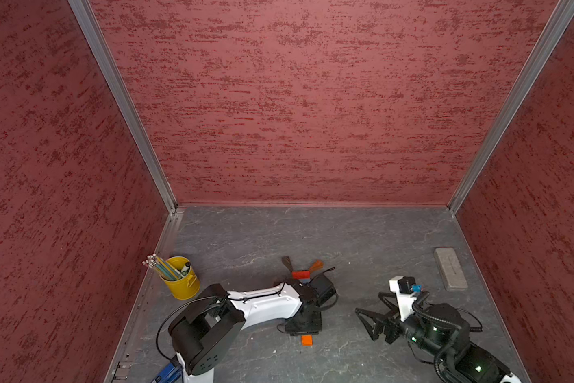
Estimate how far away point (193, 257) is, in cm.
107.7
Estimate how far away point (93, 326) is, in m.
0.799
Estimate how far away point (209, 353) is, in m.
0.469
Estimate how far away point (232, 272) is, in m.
1.032
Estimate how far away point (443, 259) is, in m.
1.030
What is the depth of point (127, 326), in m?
0.954
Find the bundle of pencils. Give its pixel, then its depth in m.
(165, 268), 0.878 m
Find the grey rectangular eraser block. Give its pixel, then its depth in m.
(446, 257), 1.037 m
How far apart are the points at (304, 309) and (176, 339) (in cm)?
27.1
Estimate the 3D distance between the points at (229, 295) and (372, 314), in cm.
32.6
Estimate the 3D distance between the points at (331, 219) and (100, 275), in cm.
79.9
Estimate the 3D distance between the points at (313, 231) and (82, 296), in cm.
75.0
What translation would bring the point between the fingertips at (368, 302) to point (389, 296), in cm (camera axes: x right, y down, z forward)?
5.4, -1.5, 0.4
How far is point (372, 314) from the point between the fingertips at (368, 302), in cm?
7.8
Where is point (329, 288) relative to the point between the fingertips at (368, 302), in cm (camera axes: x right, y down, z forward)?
-9.6, -3.3, 1.4
